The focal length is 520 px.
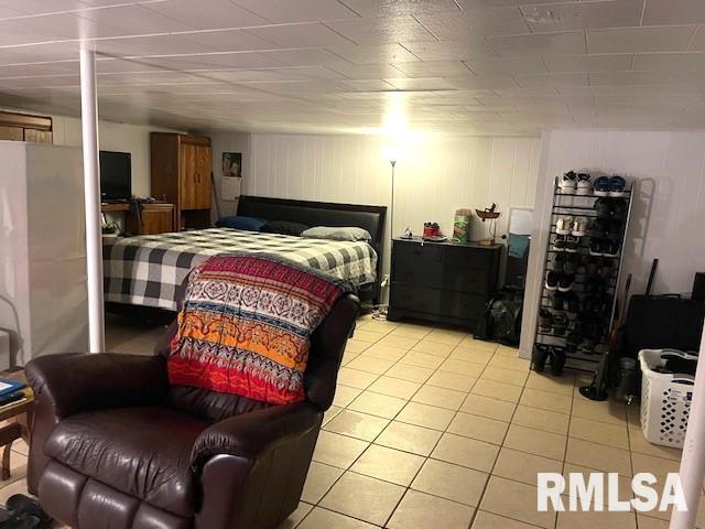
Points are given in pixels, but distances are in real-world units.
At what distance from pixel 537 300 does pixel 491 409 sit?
1271 mm

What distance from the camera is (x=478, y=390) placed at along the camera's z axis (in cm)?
377

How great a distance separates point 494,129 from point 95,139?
332 centimetres

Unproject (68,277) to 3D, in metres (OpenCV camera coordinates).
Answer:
(-1.92, 0.09, 3.53)

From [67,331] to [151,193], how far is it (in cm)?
327

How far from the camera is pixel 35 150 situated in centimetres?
321

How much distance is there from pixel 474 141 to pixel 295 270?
12.4 ft

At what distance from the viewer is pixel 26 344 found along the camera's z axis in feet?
11.0

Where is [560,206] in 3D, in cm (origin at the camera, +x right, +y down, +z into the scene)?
(168, -47, 421)

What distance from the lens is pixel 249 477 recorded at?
1.68m

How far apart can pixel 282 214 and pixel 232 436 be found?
16.4ft

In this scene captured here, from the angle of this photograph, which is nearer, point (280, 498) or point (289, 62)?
point (280, 498)

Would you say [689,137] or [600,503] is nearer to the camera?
[600,503]

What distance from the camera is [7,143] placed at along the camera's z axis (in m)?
3.19

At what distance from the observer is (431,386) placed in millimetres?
3812

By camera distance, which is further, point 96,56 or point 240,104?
point 240,104

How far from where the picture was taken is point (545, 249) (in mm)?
4266

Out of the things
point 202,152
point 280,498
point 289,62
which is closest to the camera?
point 280,498

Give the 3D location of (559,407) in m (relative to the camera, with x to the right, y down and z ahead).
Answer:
(1.40, 0.97, 3.54)

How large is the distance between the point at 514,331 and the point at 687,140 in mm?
2049

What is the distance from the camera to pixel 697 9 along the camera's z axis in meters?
1.44

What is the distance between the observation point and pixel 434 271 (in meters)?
5.30

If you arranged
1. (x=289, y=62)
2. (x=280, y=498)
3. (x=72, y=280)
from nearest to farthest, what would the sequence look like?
(x=280, y=498)
(x=289, y=62)
(x=72, y=280)
